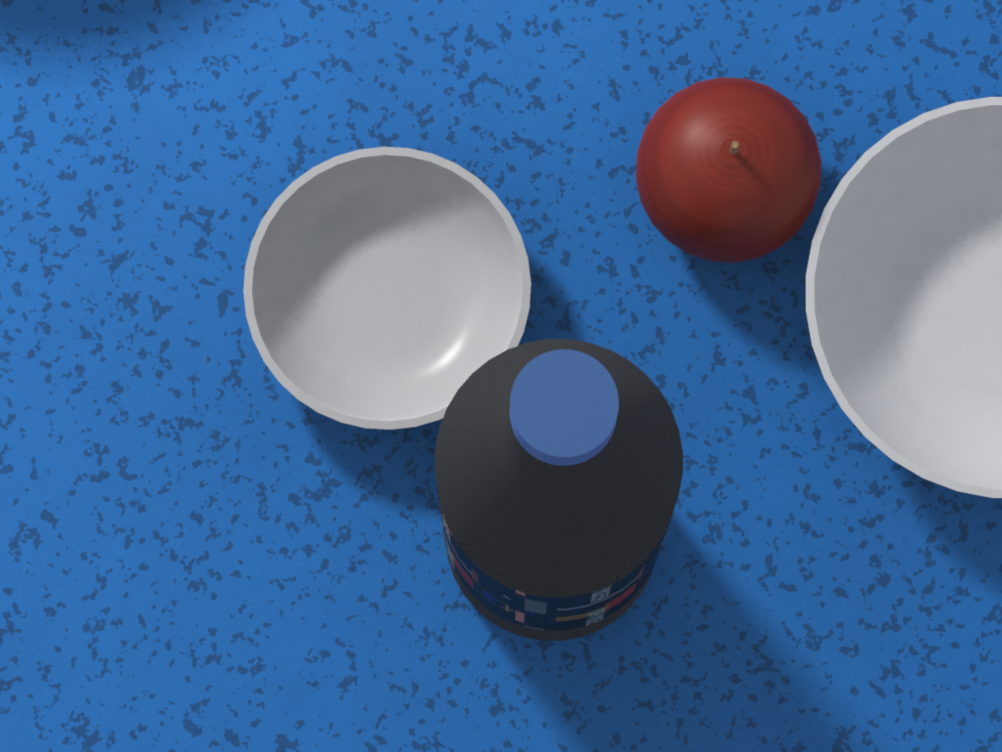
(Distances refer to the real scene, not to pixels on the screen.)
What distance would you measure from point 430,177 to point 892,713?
25.0cm

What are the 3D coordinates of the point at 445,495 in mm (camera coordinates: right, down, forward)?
(-17, 36, 1128)

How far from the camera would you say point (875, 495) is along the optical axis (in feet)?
4.326

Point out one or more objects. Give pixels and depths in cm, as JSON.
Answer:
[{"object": "bottle", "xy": [556, 486], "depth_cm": 107.3}]

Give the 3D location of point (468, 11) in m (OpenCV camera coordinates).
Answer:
(-0.012, -0.132, 1.348)

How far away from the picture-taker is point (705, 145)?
1.279 metres

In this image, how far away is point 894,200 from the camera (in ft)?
4.328

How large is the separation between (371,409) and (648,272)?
0.112m

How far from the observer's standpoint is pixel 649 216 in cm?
130.6

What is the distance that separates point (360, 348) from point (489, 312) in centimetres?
4.8

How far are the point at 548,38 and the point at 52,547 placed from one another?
0.256 meters

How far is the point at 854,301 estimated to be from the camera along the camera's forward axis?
1.315 meters

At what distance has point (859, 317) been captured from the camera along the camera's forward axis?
4.318 ft

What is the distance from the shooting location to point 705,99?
128.7cm

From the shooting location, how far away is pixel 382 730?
4.283ft
